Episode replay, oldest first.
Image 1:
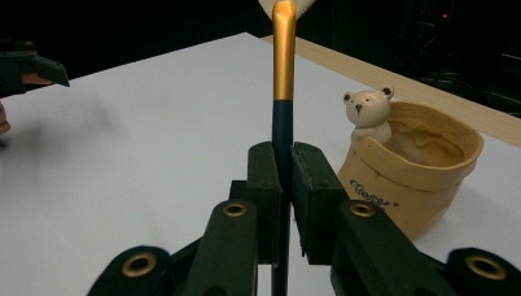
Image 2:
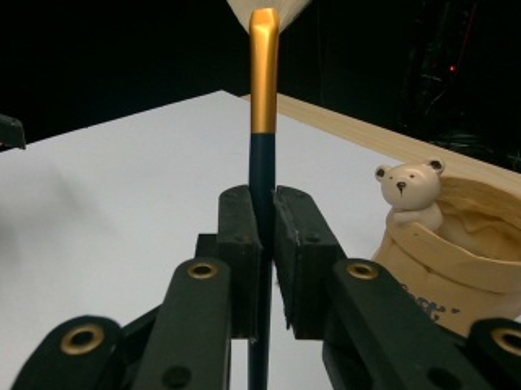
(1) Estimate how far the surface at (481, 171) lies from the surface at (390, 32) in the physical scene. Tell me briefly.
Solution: Around 1.279 m, point to point.
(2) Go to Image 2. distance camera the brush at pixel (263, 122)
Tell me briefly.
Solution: 0.086 m.
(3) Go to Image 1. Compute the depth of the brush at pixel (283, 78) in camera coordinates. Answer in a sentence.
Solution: Its depth is about 0.086 m.
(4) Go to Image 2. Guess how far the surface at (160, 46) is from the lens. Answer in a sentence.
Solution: It's roughly 1.189 m from the lens.
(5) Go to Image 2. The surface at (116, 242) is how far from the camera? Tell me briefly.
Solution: Close to 0.299 m.
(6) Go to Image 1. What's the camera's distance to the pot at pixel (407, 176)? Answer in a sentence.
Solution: The pot at pixel (407, 176) sits about 0.172 m away.
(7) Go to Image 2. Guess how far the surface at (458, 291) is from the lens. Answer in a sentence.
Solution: The camera is 0.183 m from the surface at (458, 291).
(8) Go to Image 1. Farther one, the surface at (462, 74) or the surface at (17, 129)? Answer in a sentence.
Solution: It would be the surface at (462, 74).
